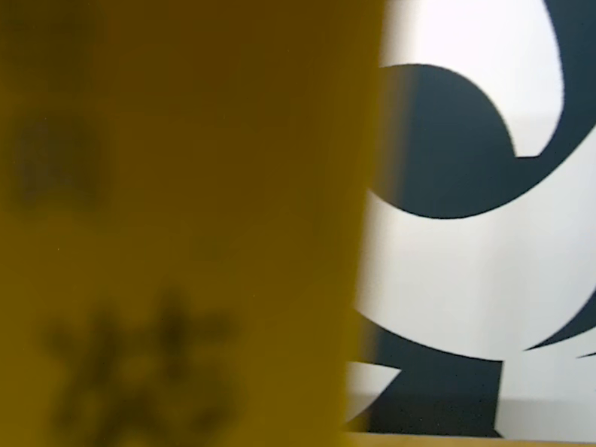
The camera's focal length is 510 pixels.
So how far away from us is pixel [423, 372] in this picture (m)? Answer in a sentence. From the lens, pixel [423, 372] is about 0.343 m away.
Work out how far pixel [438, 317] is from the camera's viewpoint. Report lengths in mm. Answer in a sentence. The z-distance from the camera to pixel [438, 317] is 328 mm.
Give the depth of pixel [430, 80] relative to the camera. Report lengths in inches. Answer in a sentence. In camera coordinates, pixel [430, 80] has a depth of 10.6 in.
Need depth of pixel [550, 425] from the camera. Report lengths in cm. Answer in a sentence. Pixel [550, 425] is at a depth of 36.1 cm.
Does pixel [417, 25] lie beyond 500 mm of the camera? no
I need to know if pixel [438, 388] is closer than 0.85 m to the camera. yes
